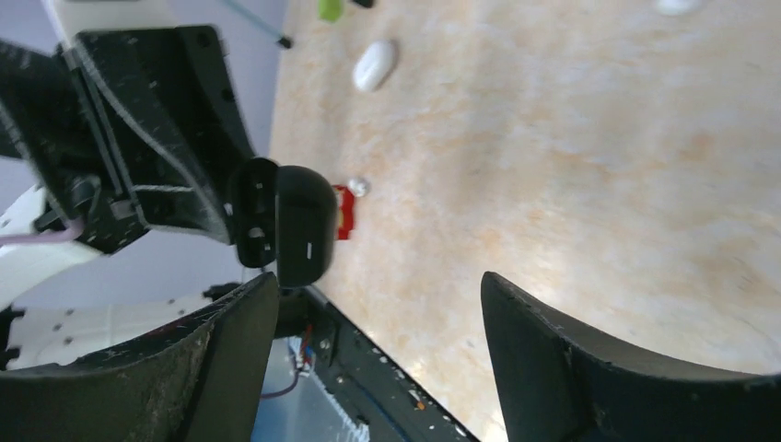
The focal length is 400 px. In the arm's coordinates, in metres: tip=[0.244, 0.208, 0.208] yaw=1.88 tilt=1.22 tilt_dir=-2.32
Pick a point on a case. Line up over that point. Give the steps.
Case: pixel (298, 226)
Going straight down, the gripper lands at: (615, 271)
Gap right in the image ≈ -0.035 m
Gap up in the image ≈ 0.021 m
Image right, in the arm's axes = (cos(yaw), sin(yaw)) = (cos(1.88), sin(1.88)) = (-0.304, 0.953)
Image up, in the arm's axes = (-sin(yaw), cos(yaw)) = (-0.953, -0.304)
Move = gap right · image right + gap up · image up = -0.035 · (-0.304, 0.953) + 0.021 · (-0.953, -0.304) = (-0.009, -0.040) m
Goal = tip + move = (0.244, 0.208) + (-0.009, -0.040) = (0.235, 0.168) m
Length of the move = √((-0.009)² + (-0.040)²) = 0.041 m
Already lined up (within 0.02 m)? 0.041 ≥ 0.02, so no
